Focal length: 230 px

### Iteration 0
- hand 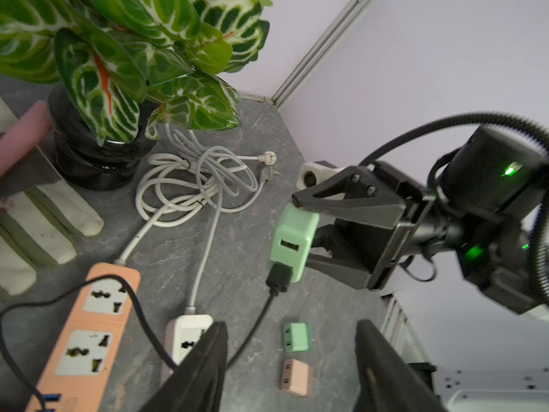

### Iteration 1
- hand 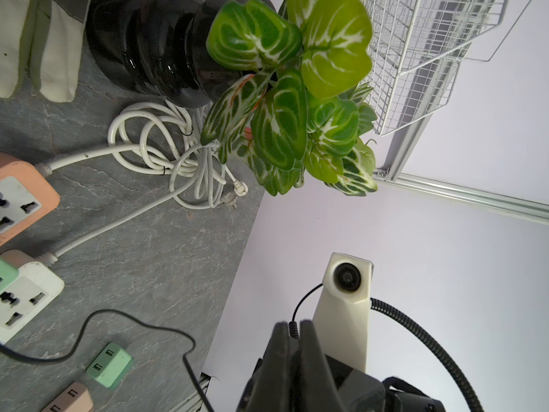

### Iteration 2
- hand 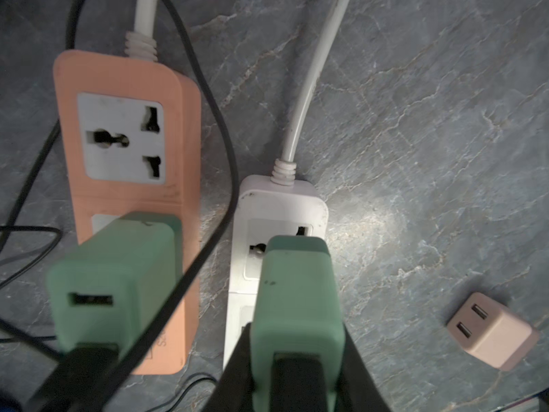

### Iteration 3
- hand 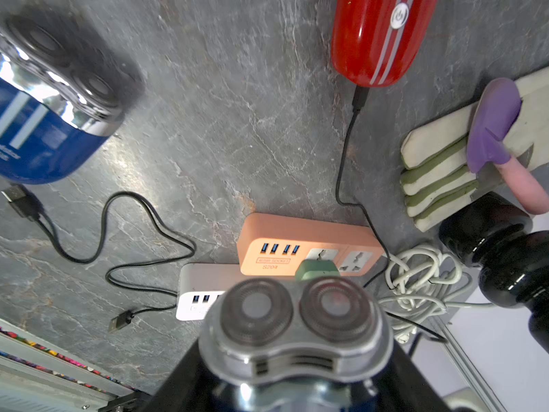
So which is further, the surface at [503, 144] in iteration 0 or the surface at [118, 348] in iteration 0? The surface at [118, 348] in iteration 0.
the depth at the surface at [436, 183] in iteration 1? 26.8 in.
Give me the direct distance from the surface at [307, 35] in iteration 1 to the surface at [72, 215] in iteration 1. 11.8 in.
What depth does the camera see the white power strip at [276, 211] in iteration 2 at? 4.6 in.
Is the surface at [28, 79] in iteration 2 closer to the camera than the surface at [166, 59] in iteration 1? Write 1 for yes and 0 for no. 1
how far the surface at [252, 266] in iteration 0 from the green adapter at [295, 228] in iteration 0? 12.2 in.
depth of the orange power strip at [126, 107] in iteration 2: 3.9 in.
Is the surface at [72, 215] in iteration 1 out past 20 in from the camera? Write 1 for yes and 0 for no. 0
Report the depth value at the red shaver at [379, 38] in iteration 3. 4.8 in.
